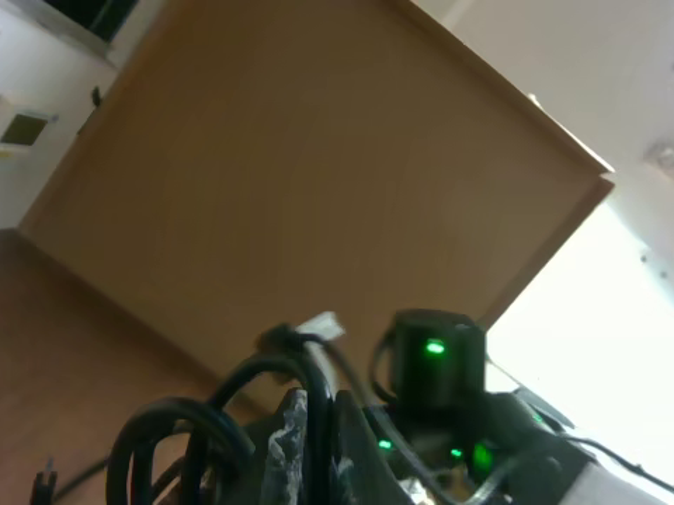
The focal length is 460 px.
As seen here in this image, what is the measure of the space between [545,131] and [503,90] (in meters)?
0.11

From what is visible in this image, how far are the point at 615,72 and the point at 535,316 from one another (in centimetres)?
138.0

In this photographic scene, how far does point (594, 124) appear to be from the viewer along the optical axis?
2.47 metres

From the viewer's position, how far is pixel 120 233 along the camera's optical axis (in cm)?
89.0

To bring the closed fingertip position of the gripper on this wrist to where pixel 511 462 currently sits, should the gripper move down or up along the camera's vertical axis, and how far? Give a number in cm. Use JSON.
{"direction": "down", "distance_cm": 11.4}

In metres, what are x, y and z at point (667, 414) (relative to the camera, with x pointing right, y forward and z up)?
(1.935, 2.672, -0.949)

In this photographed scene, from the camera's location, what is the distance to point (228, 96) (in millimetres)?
858

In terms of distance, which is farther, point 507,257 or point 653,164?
point 653,164

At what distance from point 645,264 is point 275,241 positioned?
2510 millimetres

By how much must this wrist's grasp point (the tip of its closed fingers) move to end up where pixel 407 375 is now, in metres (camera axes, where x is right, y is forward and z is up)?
(0.055, 0.244, -0.057)

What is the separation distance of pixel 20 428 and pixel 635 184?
9.514 ft

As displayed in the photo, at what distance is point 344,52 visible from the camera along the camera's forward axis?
0.84 metres

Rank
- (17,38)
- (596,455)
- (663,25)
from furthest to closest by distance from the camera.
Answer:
(663,25) → (17,38) → (596,455)

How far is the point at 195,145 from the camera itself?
2.854 ft

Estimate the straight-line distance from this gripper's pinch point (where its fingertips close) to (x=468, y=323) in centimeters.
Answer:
27.2

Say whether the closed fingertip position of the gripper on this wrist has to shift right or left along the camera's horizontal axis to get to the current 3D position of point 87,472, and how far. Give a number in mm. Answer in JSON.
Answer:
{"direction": "left", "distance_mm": 293}

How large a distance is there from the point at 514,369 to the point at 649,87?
1698 millimetres

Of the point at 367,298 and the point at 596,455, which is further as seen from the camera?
the point at 367,298

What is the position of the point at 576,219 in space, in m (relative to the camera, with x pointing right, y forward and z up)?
(0.462, 0.884, 0.064)

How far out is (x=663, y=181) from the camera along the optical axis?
2.52 m

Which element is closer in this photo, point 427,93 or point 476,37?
point 427,93

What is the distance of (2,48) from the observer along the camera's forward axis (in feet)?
1.89

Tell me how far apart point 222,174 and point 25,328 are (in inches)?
16.38

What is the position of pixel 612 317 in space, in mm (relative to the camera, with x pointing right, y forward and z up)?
(1577, 2616, -373)

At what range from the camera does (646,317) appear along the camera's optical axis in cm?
261.4

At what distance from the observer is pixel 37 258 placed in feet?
2.76

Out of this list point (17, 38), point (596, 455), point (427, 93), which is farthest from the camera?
point (427, 93)
